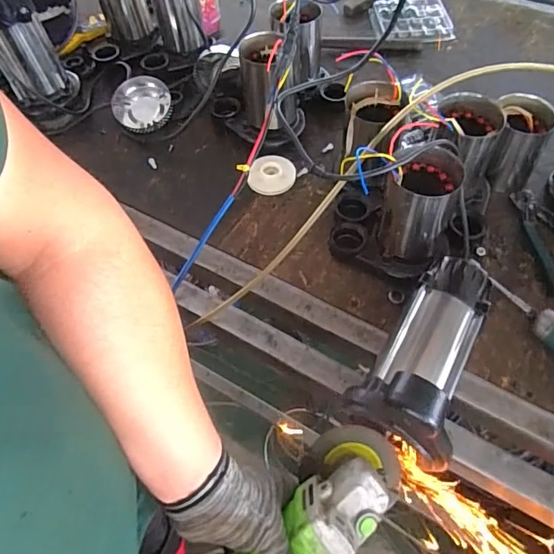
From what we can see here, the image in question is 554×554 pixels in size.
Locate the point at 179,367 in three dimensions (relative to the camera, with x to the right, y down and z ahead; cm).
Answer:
(-7.6, 6.9, 39.7)

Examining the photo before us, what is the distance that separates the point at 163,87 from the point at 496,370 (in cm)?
72.4

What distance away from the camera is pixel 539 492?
0.538m

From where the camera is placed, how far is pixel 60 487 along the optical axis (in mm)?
306

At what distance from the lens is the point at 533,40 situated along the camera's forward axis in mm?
923

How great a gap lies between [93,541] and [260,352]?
340mm

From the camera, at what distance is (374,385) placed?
517mm

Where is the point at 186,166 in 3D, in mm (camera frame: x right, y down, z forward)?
(-155, -195, 807)

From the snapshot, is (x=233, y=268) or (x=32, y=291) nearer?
(x=32, y=291)

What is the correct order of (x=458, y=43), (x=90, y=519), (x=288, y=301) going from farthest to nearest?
(x=458, y=43) > (x=288, y=301) > (x=90, y=519)

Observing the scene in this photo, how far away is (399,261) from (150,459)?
1.340 feet

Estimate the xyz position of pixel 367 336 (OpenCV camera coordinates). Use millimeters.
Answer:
(120, 73, 632)

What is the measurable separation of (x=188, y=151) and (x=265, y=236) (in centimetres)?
23.3

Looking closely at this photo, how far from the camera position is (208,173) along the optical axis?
792 mm

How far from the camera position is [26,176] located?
0.277 meters

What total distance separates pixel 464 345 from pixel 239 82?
0.591 m

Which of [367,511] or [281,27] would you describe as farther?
[281,27]

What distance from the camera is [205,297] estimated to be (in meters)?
0.686

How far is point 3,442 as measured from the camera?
0.268 meters

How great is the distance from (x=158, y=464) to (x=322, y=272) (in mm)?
354

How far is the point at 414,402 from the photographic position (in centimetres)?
43.8

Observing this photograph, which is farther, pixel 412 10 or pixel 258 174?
pixel 412 10

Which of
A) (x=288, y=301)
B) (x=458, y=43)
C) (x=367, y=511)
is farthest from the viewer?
(x=458, y=43)
